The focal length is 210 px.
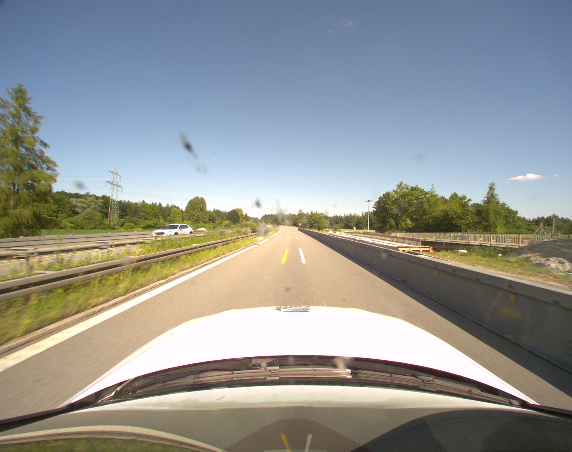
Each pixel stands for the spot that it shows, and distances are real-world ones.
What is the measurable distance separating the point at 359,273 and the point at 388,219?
61407 mm

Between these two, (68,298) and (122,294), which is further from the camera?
(122,294)

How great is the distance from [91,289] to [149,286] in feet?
3.84

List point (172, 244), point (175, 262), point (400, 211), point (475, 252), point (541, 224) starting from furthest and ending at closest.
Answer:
point (400, 211) > point (541, 224) > point (475, 252) > point (172, 244) > point (175, 262)

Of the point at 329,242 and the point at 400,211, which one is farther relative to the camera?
the point at 400,211

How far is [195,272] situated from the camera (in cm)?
743

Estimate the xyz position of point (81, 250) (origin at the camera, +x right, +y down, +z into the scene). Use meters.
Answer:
(-6.11, 0.74, 6.29)

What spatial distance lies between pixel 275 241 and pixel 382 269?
51.3 feet

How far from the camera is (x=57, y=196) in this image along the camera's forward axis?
17601mm

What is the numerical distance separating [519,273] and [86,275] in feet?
37.4

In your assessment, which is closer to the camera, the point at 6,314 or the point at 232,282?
the point at 6,314

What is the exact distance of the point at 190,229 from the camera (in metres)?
20.7

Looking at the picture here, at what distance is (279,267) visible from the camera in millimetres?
8008

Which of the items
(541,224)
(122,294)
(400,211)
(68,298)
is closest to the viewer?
(68,298)

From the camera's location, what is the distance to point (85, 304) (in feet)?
12.8

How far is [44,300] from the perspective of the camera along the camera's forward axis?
358 centimetres

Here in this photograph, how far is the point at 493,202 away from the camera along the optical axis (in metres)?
34.5

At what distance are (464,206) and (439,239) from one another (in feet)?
65.5

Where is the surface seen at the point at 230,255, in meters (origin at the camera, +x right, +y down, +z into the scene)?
(-3.22, 1.64, 11.53)

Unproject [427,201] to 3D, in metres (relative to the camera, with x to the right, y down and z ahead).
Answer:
(30.75, -5.15, 47.81)

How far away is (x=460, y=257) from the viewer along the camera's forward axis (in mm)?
9608

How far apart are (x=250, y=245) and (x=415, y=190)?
48372mm

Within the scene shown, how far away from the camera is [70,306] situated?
377 centimetres
